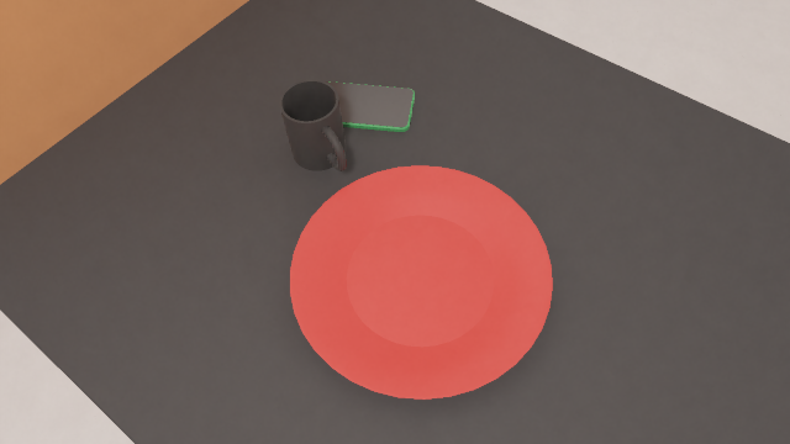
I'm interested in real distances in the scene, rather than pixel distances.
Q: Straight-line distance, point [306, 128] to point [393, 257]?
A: About 16.6 cm
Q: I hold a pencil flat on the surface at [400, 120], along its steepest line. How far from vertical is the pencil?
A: About 89°
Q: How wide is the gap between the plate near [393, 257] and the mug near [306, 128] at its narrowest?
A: About 1.7 cm
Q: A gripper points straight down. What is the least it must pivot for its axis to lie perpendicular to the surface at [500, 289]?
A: About 17°
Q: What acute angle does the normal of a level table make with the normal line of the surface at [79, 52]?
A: About 90°
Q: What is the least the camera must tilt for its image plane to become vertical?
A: About 57°
